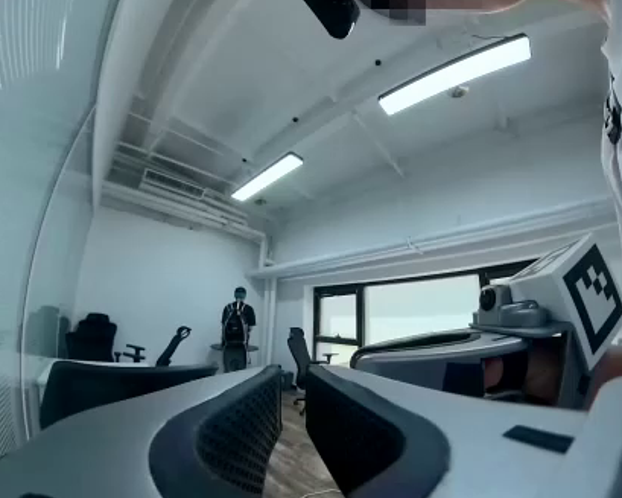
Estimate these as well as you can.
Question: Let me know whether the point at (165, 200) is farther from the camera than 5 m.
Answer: no

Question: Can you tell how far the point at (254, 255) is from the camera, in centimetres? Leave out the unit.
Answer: 442.9

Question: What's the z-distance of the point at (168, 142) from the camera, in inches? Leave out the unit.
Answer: 104.4

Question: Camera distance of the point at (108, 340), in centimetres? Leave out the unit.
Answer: 197.4

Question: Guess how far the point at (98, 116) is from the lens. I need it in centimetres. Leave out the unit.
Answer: 106.4

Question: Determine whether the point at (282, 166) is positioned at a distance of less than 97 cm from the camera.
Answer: no

